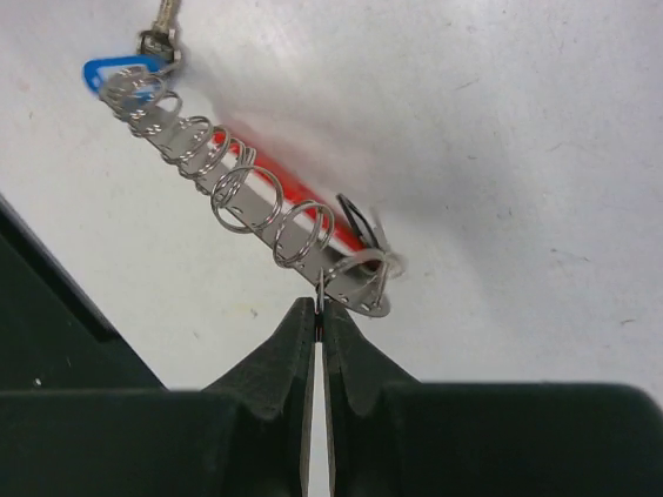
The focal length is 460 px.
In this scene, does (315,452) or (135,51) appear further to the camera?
(315,452)

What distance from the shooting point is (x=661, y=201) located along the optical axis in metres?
0.229

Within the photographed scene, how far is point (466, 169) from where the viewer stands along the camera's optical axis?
0.236 meters

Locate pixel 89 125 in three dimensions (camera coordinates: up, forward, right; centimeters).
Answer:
(6.9, 25.6, -13.5)

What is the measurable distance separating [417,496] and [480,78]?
0.711ft

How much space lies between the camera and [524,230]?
0.813ft

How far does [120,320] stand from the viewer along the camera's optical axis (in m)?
0.326

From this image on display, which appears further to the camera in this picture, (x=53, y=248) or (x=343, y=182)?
(x=53, y=248)

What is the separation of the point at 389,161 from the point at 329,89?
0.154 ft

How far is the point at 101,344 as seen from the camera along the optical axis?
347 mm

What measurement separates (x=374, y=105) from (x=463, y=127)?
4.5 centimetres

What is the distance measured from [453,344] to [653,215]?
130mm

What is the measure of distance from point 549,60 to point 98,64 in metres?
0.218

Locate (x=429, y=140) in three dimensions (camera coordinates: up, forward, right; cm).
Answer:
(5.4, 23.2, 4.9)

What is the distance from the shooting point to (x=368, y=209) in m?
0.255

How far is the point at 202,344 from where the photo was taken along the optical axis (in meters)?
0.326

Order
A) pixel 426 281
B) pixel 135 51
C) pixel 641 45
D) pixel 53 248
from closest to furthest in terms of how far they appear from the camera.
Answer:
pixel 641 45 → pixel 135 51 → pixel 426 281 → pixel 53 248

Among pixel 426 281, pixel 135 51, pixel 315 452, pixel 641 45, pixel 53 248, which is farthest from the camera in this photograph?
pixel 315 452

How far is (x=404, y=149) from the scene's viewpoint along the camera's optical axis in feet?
0.774

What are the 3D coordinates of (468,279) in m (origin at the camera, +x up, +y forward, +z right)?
(-0.018, 0.267, 0.079)

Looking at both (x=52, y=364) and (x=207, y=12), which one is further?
(x=52, y=364)

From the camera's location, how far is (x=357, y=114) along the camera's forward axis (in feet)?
0.758

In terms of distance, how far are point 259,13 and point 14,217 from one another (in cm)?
21.3
